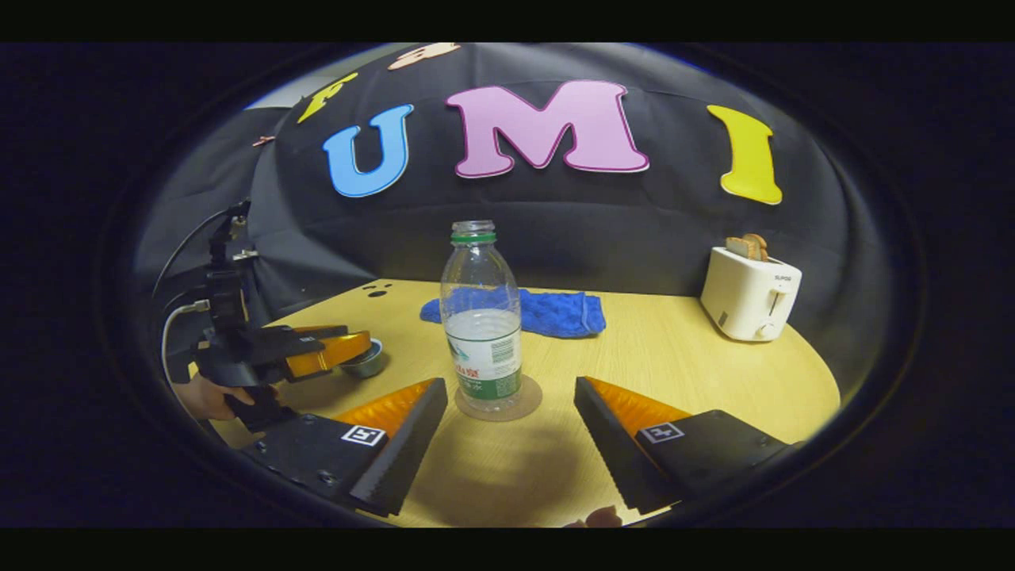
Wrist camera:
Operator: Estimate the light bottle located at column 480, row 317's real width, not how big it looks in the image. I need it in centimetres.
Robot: Just about 6.4 cm.
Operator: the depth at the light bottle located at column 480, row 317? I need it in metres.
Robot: About 0.179 m.
